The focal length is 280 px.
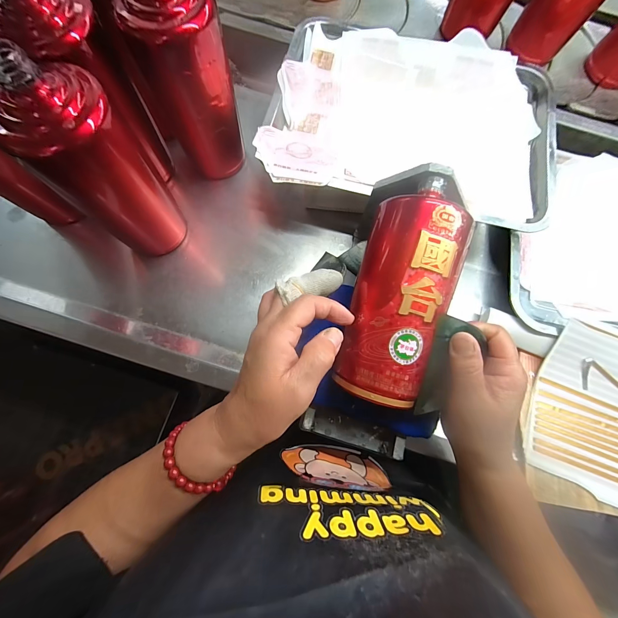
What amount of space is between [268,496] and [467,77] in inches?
21.43

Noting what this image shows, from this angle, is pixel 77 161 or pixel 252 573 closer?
pixel 252 573

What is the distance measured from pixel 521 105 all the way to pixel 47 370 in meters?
1.024

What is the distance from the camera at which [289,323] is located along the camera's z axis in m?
0.199

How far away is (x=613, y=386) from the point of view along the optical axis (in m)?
0.321

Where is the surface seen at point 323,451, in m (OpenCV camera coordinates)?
(0.017, 0.170, 0.335)

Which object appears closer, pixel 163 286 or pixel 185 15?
pixel 185 15

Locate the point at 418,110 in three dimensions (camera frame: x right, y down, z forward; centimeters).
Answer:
(14.8, -26.7, 37.8)

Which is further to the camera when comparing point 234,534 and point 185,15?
point 185,15

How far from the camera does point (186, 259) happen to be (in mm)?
353

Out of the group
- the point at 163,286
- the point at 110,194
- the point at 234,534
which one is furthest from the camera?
the point at 163,286

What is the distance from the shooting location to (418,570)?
162mm

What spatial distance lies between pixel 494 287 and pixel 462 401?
20.9 cm

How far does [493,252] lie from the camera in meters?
0.369

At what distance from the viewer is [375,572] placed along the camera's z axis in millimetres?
161

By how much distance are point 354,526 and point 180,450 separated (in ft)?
0.447

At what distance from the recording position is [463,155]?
36.7 centimetres

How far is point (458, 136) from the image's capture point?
373 millimetres

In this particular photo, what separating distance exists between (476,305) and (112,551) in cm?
44.3

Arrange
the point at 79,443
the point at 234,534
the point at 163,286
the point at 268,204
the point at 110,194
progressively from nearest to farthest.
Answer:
1. the point at 234,534
2. the point at 110,194
3. the point at 163,286
4. the point at 268,204
5. the point at 79,443

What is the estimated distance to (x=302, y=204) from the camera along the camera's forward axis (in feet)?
1.252

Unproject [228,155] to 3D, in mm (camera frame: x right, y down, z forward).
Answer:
(-103, -195, 356)

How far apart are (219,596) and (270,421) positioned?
0.091 m
